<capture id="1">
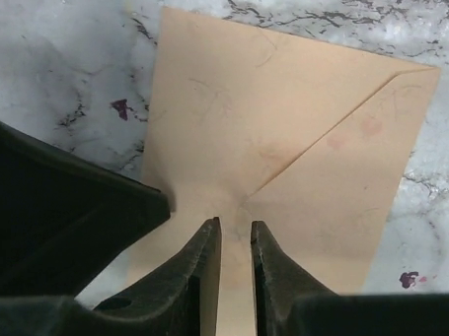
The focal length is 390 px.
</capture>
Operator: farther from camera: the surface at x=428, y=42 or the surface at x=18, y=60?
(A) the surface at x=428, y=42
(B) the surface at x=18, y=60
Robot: (B)
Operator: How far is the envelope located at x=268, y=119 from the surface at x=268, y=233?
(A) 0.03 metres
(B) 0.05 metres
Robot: (B)
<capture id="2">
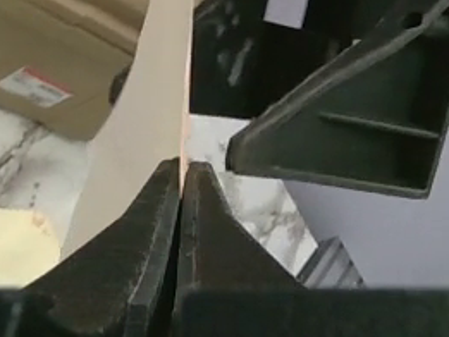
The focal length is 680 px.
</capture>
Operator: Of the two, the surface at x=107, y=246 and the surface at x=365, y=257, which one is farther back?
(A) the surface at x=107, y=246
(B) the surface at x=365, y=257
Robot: (B)
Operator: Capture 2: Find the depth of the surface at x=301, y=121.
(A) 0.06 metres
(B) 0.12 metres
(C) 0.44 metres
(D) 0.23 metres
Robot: (D)
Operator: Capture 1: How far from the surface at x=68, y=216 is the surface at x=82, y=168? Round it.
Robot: 0.02 metres
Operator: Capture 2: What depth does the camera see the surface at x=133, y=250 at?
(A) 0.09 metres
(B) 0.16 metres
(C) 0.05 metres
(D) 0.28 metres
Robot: (A)
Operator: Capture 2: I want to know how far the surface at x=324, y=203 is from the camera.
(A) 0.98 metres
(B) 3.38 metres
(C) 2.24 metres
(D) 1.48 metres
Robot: (A)
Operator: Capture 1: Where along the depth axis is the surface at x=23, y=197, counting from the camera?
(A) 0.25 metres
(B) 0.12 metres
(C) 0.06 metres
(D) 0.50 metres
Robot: (B)
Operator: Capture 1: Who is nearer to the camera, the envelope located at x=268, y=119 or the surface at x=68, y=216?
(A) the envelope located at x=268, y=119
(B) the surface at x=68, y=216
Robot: (B)
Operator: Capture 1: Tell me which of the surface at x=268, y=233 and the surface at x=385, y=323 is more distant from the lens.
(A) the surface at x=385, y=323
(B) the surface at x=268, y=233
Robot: (B)
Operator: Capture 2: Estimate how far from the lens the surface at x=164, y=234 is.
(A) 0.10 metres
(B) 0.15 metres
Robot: (A)
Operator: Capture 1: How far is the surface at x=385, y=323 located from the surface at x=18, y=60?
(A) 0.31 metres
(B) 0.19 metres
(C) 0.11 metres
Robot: (B)
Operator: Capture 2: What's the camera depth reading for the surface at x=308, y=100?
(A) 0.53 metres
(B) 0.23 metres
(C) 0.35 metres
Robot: (B)
